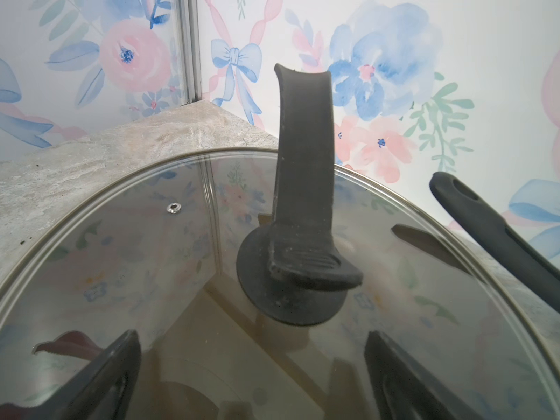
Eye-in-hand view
Q1. does the tool need to go right to center on the handle at (531, 268)
(yes/no)
A1. yes

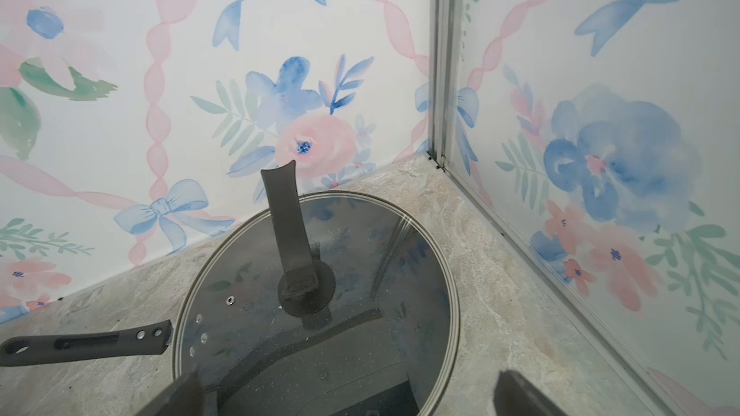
Q2. does the tool need to go right to center on the lid handle at (313, 274)
(yes/no)
A2. no

